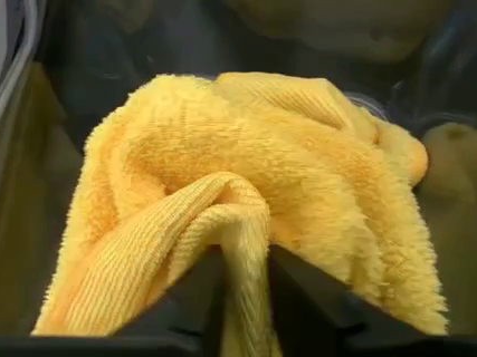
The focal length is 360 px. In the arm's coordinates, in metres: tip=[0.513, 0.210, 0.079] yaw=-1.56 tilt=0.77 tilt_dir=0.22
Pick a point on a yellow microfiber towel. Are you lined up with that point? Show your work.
Yellow microfiber towel: pixel (239, 162)
Where the gripper would land, going straight down: (247, 267)
Offset right in the picture ~ 0.000 m
Offset up in the picture ~ 0.029 m
Picture right, in the arm's axes = (cos(yaw), sin(yaw)) = (cos(-1.56), sin(-1.56)) = (0.011, -1.000)
Picture up, in the arm's axes = (-sin(yaw), cos(yaw)) = (1.000, 0.011)
Move = offset right * picture right + offset up * picture up = 0.000 * (0.011, -1.000) + 0.029 * (1.000, 0.011) = (0.029, 0.000) m
New position = tip + move = (0.513, 0.210) + (0.029, 0.000) = (0.542, 0.210) m
Distance to move = sqrt(0.029**2 + 0.000**2) = 0.029 m
Lined up (within 0.02 m)? 0.029 >= 0.02, so no
